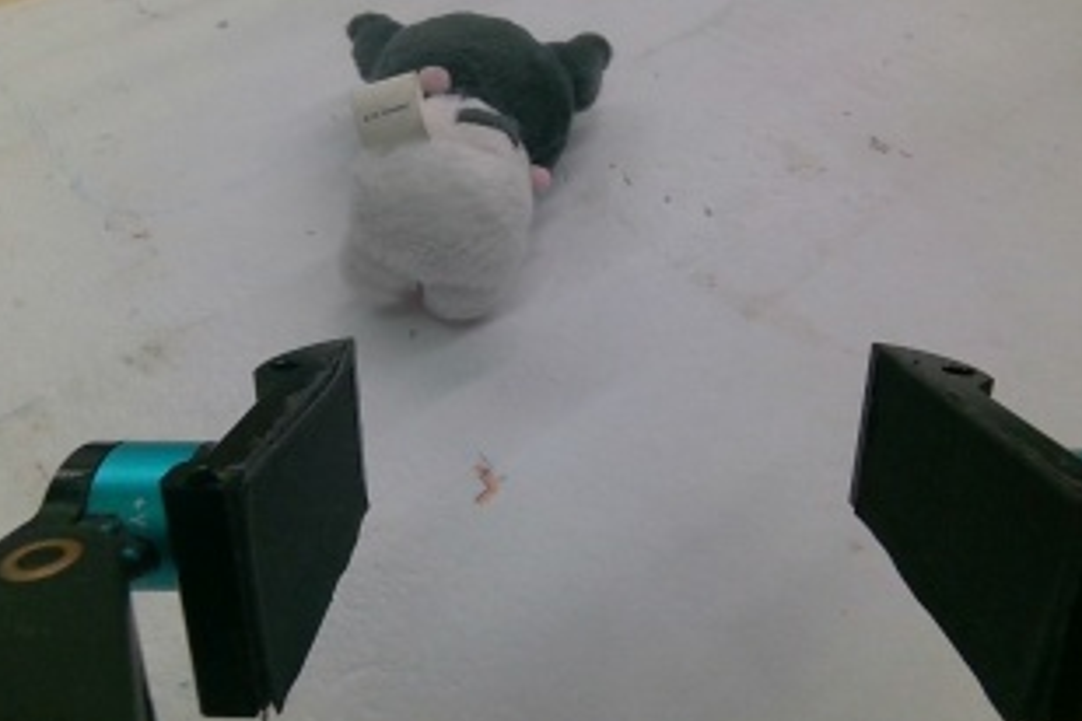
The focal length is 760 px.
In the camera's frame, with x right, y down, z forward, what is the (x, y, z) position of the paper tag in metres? [-0.036, -0.062, 0.185]
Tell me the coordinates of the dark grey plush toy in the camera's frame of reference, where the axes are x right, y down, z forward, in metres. [0.000, -0.079, 0.222]
